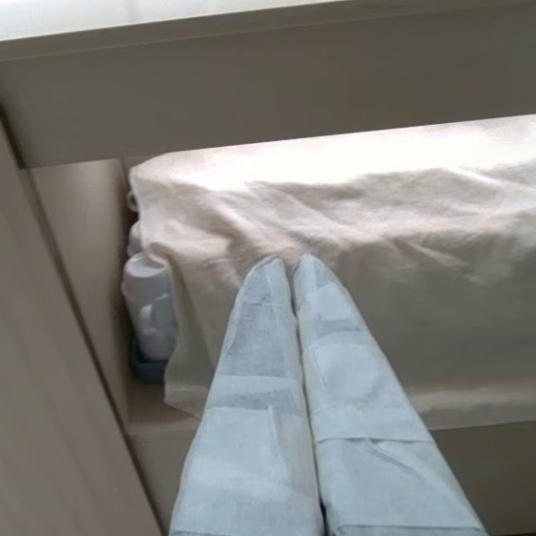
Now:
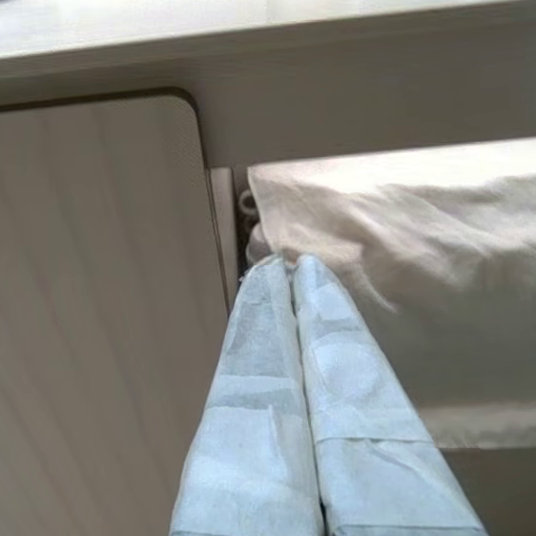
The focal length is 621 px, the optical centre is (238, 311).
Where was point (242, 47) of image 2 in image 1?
[28, 55]
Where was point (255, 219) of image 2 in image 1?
[136, 217]
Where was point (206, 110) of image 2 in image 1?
[14, 112]
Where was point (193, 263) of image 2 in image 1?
[26, 256]
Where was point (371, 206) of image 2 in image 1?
[239, 202]
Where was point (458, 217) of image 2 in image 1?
[322, 213]
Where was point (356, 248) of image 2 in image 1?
[223, 243]
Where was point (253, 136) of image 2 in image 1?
[65, 137]
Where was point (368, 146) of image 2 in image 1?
[170, 145]
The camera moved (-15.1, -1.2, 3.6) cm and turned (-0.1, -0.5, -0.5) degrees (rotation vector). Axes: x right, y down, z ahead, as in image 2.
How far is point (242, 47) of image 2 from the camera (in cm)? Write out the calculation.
In image 1: (28, 55)
Lens distortion: small
Without the rotation = (28, 55) rotated by (0.1, 0.5, 0.5) degrees = (36, 53)
Disparity in x = 36 − 242 = -206 px
Pixels from centre = 36 − 238 = -202 px
Depth = (focal length × move right − pixels from centre × move ahead) / disparity = (621 × (-15.1) − (-202) × 3.6) / (-206) = (-9377.1 − (-727.2)) / (-206) = -8649.9 / (-206) = 42.0 cm
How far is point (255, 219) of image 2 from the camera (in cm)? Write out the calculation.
In image 1: (136, 217)
Lens distortion: small
Without the rotation = (136, 217) rotated by (0.1, 0.5, 0.5) degrees = (142, 215)
Disparity in x = 142 − 255 = -113 px
Pixels from centre = 142 − 238 = -96 px
Depth = (focal length × move right − pixels from centre × move ahead) / disparity = (621 × (-15.1) − (-96) × 3.6) / (-113) = (-9377.1 − (-345.6)) / (-113) = -9031.5 / (-113) = 79.9 cm
